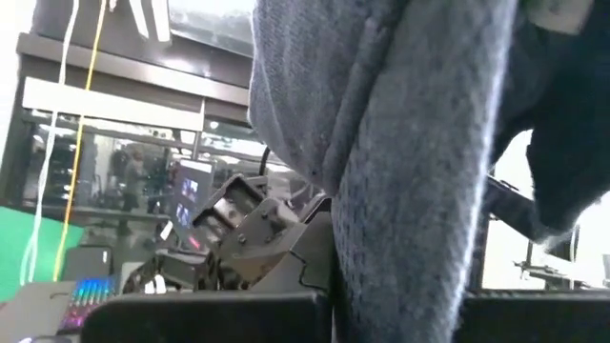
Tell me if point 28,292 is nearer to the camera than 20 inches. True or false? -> False.
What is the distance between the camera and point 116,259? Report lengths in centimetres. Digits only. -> 316
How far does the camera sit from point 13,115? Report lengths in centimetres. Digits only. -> 280
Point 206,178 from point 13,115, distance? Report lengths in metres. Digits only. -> 2.90
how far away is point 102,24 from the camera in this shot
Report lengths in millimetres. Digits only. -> 2845
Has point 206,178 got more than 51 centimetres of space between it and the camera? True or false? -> True.
